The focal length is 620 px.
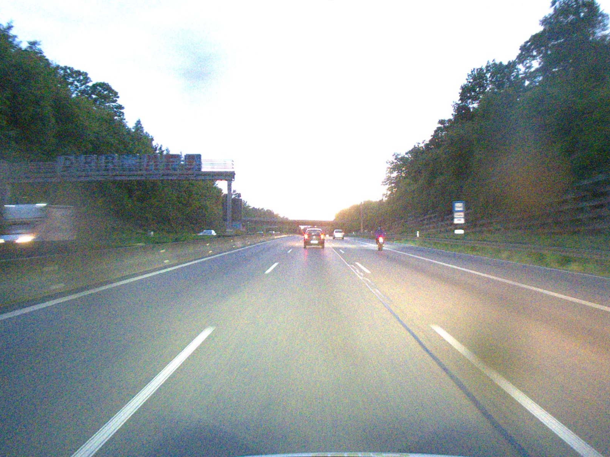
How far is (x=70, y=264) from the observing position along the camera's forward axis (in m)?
15.4

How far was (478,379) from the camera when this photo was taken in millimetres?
6175

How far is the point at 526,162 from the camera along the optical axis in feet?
144

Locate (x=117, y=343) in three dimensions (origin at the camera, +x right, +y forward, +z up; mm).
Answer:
(-2445, 8139, -1436)

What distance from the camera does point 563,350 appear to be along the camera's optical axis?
759cm

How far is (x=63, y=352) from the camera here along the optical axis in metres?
7.39

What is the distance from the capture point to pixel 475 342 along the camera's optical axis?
8123 mm

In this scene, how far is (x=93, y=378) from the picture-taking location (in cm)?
627

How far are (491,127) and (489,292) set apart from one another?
40.2 meters

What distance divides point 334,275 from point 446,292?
17.9 ft

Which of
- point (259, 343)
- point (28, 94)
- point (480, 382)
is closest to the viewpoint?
point (480, 382)

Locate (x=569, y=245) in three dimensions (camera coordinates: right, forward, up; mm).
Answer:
(11010, 25213, -663)

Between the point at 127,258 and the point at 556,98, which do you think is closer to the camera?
the point at 127,258

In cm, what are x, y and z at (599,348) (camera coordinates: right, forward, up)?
(369, 760, -144)

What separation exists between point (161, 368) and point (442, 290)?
9.52m

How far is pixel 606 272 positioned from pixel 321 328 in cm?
1487

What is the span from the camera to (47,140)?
76.7 metres

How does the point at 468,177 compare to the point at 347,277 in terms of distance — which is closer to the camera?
the point at 347,277

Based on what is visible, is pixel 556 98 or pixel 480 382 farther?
pixel 556 98

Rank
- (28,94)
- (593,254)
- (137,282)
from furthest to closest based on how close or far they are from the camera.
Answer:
1. (28,94)
2. (593,254)
3. (137,282)

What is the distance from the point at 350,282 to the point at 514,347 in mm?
9241

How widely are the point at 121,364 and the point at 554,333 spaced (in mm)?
5950

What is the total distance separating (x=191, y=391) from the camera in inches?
226
